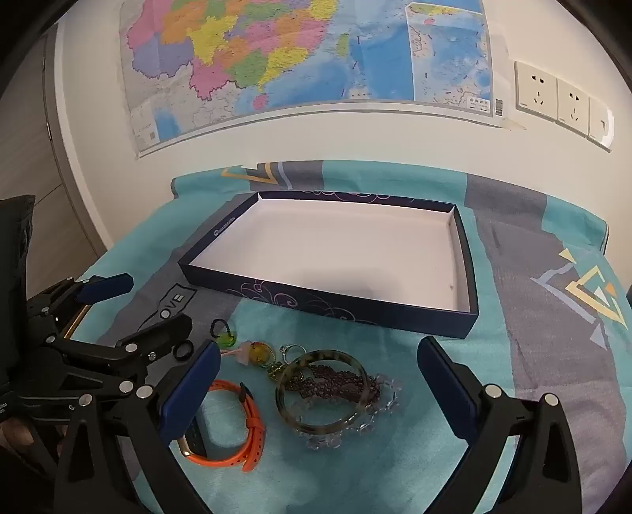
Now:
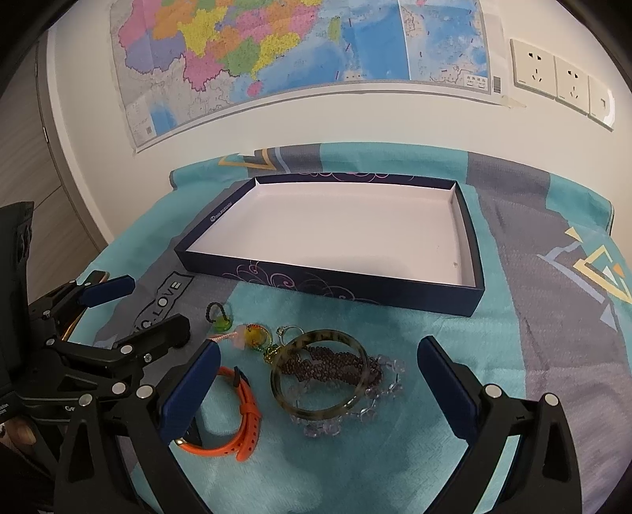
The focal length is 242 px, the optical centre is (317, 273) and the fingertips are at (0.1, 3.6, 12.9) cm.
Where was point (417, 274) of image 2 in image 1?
[414, 297]
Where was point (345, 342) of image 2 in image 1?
[346, 361]
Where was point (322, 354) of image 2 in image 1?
[324, 372]
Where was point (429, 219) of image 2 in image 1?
[427, 242]
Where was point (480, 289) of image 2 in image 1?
[474, 314]
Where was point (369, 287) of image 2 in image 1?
[369, 310]
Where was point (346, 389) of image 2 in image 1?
[347, 405]
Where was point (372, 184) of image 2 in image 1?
[373, 205]
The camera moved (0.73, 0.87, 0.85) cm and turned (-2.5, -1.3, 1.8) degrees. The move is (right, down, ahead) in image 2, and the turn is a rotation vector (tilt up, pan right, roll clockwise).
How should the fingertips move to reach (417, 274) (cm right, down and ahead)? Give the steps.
Same point in image 1: (414, 297)
Lens distortion: small
Without the rotation = (414, 297) rotated by (2.5, 1.3, -1.8) degrees = (421, 283)
Parallax in y = 283 - 274 = 9 px, too small to triangulate
Depth by eye: about 19.9 cm
Right of the camera: about 8.7 cm
Down from the camera: about 0.1 cm
Offset = (right, down, depth) - fingertips = (8.7, 0.1, 19.9) - (0.1, 3.6, 12.9) = (8.6, -3.5, 7.0) cm
If I closed now, would that point be between the fingertips? no
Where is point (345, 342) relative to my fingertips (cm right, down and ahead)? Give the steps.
Same point in image 1: (346, 361)
Lens distortion: small
Without the rotation = (346, 361) rotated by (2.5, 1.3, -1.8) degrees = (354, 348)
Parallax in x = 354 - 345 = 9 px, too small to triangulate
Depth by eye: about 15.5 cm
Right of the camera = (x - centre x) * depth / focal length = (345 - 317) * 15.5 / 242 = 1.8 cm
Down from the camera = (y - centre y) * depth / focal length = (342 - 273) * 15.5 / 242 = 4.4 cm
Offset = (right, down, depth) - fingertips = (1.8, 4.4, 15.5) - (0.1, 3.6, 12.9) = (1.7, 0.8, 2.6) cm
If I closed now, would that point be between the fingertips? no
